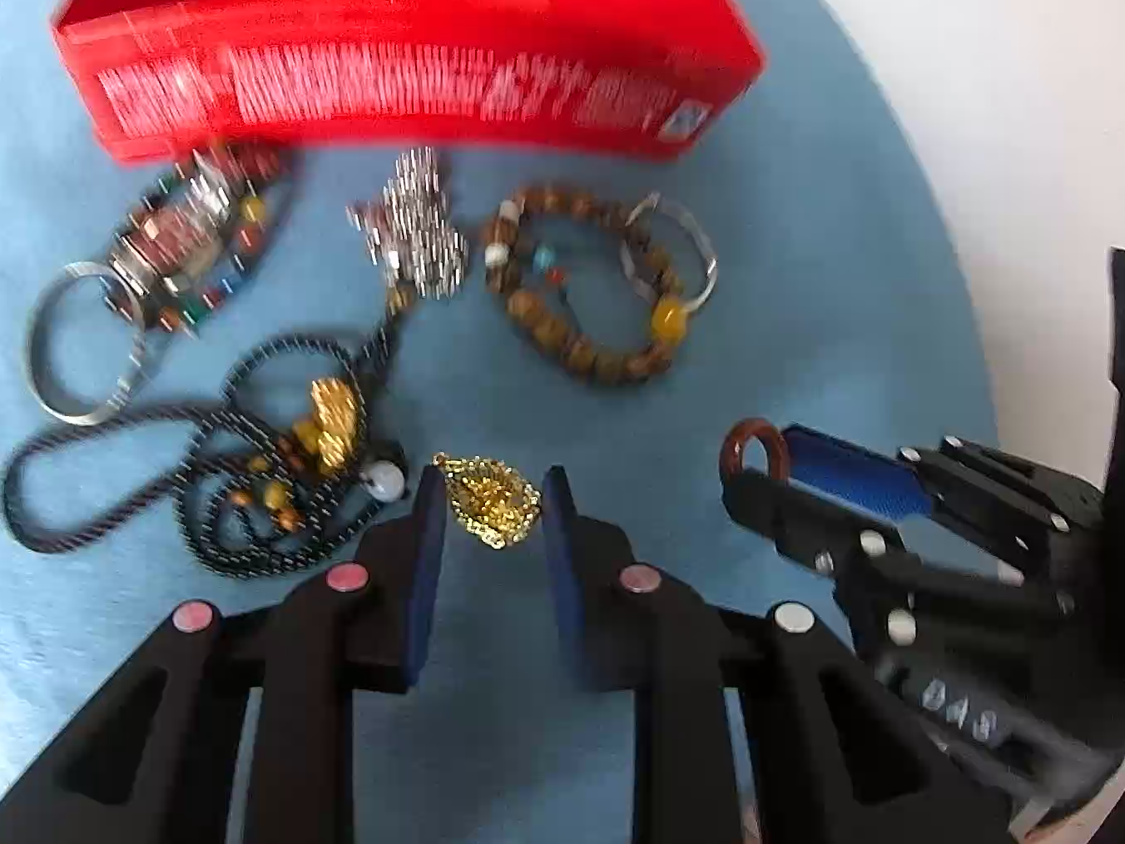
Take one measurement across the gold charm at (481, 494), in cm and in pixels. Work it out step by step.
Real size: about 1.8 cm
Edges: (460, 522), (504, 465)
Size in the image = sqrt((504 - 460)^2 + (522 - 465)^2) = 72 px
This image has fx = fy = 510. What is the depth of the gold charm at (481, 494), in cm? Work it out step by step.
Distance = focal length * real size / size in the image = 510 * 1.8 / 72 = 12.8 cm
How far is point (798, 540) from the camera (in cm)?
12.6
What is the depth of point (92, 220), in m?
0.139
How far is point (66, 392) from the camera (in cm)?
12.5
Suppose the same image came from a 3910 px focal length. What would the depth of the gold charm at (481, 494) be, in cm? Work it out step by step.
Distance = focal length * real size / size in the image = 3910 * 1.8 / 72 = 97.8 cm
